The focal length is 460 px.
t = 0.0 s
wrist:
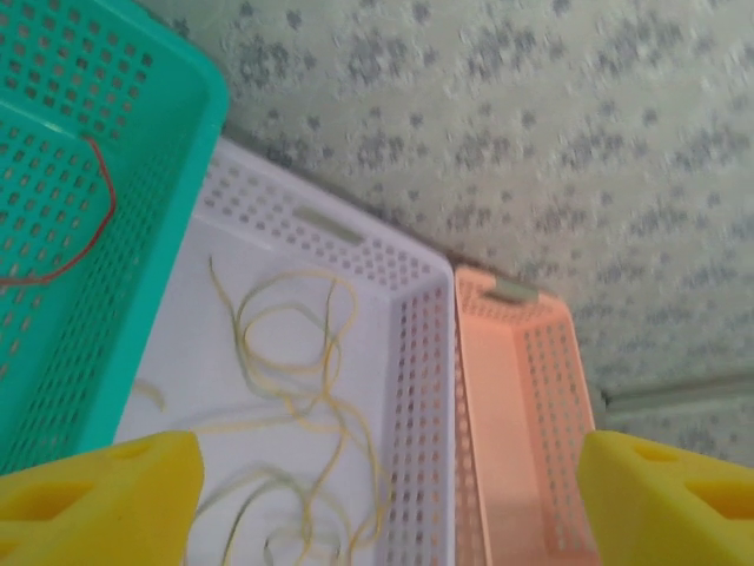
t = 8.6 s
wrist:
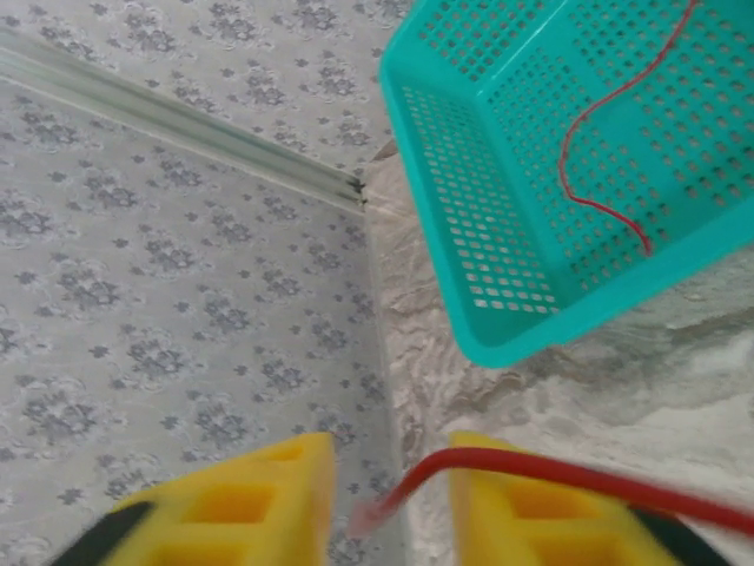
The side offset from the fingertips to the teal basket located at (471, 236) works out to 63 mm right.
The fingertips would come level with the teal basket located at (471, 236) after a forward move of 262 mm.
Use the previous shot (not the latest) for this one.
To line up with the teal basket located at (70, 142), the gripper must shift left.
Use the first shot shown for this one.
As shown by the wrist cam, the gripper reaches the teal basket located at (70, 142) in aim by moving up.
